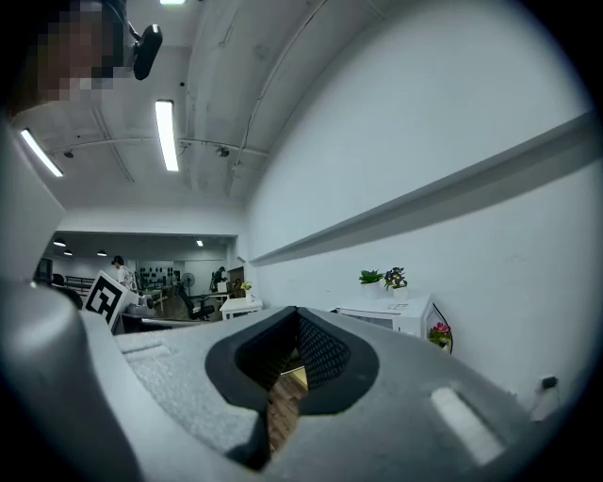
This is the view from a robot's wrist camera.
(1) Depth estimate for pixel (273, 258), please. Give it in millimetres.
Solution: 2205 mm, roughly.
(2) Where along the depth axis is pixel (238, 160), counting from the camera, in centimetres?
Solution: That's 216.1 cm.
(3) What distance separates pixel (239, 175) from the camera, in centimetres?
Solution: I'd say 257.1 cm.
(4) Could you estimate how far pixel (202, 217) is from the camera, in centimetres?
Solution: It's 281.9 cm away.
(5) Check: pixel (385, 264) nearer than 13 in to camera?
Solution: No
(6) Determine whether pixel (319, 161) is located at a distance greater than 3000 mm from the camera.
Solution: No
